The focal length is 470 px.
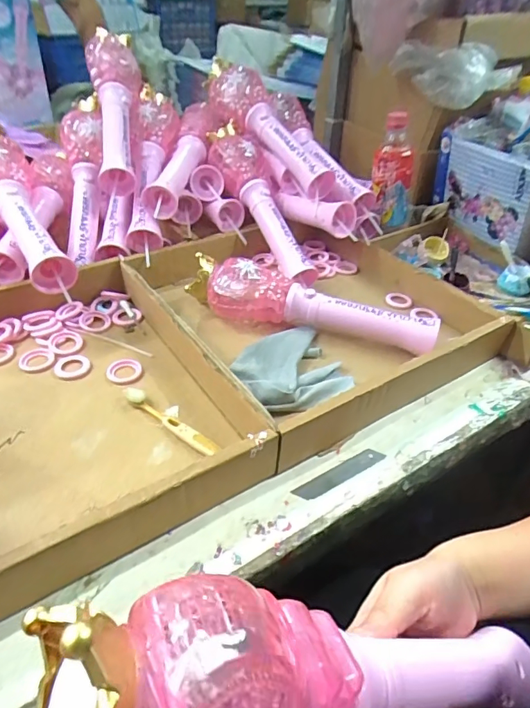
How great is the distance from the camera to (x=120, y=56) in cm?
70.8

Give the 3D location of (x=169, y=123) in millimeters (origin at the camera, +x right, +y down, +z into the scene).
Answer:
(-156, -376, 765)

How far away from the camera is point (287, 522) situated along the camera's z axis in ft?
1.31

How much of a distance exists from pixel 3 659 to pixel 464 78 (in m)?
0.82

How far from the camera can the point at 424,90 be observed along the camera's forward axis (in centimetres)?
72.3

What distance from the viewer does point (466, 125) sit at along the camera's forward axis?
766 millimetres

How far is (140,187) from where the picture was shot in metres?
0.65

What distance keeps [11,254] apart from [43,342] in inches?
4.47

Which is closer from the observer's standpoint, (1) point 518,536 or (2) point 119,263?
(1) point 518,536

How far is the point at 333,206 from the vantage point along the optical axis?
26.62 inches

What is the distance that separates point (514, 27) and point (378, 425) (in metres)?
0.67

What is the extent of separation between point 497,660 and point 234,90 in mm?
792

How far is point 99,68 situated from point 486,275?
2.182 feet

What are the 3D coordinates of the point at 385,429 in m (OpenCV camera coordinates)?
(0.124, 0.078, 0.484)

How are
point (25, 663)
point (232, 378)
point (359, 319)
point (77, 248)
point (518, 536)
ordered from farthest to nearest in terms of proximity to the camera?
point (77, 248) → point (359, 319) → point (232, 378) → point (518, 536) → point (25, 663)

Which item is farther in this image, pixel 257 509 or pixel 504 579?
pixel 257 509

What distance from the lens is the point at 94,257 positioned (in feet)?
2.12

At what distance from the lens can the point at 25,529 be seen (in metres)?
0.38

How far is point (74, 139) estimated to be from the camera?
2.278 ft

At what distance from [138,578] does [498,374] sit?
18.01 inches

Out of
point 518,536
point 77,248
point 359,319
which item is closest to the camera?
point 518,536

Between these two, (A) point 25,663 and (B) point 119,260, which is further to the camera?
(B) point 119,260

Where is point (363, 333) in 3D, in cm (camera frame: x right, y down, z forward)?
(12.1, -2.6, 57.9)
